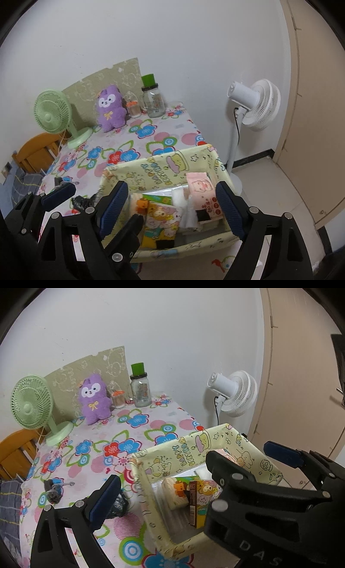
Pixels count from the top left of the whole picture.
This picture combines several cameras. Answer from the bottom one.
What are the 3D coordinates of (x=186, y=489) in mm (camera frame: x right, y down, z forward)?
(20, 84, 207)

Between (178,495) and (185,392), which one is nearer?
(178,495)

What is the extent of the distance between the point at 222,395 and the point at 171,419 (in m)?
0.399

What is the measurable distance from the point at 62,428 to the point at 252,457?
707 millimetres

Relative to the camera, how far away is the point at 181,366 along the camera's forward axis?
2.143 feet

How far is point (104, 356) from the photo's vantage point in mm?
462

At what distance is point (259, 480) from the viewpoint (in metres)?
0.189

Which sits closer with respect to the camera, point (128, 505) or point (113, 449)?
point (128, 505)

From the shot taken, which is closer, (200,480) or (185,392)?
(200,480)

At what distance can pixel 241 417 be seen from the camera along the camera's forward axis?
115.0cm

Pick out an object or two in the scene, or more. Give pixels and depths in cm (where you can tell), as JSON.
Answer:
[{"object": "yellow cartoon-print fabric box", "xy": [183, 447], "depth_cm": 22.9}, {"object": "small orange-lidded jar", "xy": [118, 397], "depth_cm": 53.9}, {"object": "green lid", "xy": [137, 368], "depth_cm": 45.6}, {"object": "green desk fan", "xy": [32, 404]}, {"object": "keyring", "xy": [54, 490]}, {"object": "purple plush rabbit", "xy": [95, 400], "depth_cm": 45.7}]

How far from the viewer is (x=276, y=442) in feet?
3.029

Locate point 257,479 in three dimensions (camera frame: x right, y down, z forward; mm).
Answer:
(147, 73, 193)

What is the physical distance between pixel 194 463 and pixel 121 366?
0.557 metres

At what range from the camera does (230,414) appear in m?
0.692

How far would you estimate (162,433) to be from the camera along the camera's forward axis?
0.398m

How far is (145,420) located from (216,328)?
2.312ft

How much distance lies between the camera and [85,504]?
66 mm
